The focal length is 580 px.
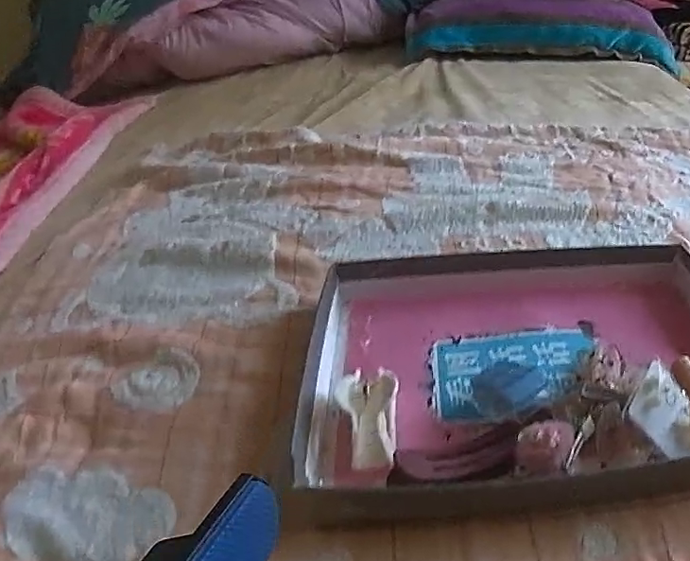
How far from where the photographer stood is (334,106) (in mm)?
974

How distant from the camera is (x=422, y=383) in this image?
0.396 metres

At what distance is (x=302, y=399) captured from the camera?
35.5 cm

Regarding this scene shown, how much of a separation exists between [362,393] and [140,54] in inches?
46.16

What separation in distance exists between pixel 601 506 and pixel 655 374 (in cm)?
8.3

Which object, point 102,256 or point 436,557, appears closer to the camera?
point 436,557

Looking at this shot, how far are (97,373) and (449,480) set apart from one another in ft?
1.000

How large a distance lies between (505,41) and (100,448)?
1118mm

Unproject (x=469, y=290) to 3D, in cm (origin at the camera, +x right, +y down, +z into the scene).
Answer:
(10.2, 0.8, 47.1)

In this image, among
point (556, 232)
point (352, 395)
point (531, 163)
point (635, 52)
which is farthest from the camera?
point (635, 52)

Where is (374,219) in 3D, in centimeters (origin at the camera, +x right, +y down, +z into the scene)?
(2.9, -6.1, 59.1)

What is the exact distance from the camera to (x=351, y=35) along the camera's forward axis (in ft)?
4.312

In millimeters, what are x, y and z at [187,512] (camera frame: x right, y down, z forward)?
(-103, 136, 330)

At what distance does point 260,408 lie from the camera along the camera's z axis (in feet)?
1.300

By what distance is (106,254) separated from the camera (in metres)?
0.627

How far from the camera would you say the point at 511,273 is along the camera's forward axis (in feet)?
1.524

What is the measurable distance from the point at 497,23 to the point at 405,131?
56.0 cm

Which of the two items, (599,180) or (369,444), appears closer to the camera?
(369,444)

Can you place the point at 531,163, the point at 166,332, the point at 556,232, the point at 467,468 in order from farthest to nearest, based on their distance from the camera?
the point at 531,163 → the point at 556,232 → the point at 166,332 → the point at 467,468

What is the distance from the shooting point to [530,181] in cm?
65.3

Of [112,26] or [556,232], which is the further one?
[112,26]

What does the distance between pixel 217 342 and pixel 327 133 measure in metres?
0.471

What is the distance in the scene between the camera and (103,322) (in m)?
0.515
